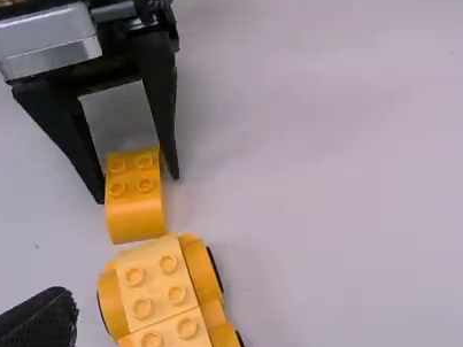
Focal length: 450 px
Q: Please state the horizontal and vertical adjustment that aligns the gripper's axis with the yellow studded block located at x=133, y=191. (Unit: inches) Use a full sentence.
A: Move 3.6 inches to the left and 2.5 inches down.
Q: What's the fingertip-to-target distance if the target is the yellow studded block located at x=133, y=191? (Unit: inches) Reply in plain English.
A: Distance from the fingertips to the yellow studded block located at x=133, y=191: 7.4 inches.
